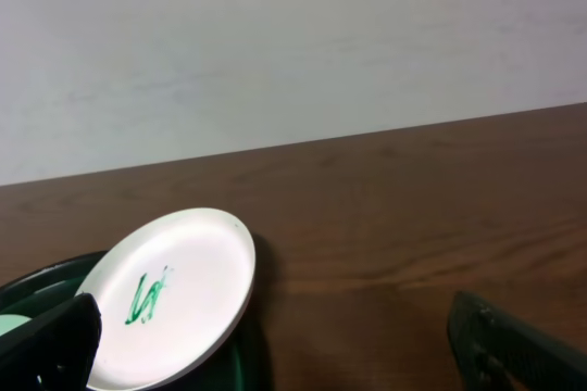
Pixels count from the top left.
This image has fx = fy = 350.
Is the white plate at (185, 259) less than 45 cm away from the gripper tips or not? Return a boolean. -> True
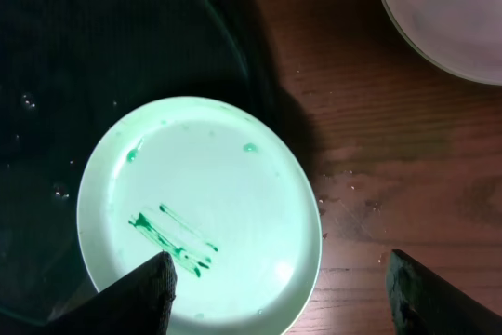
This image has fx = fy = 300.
Is the white plate at (194, 177) less than 30 cm away from the gripper tips or not? Return a boolean. -> True
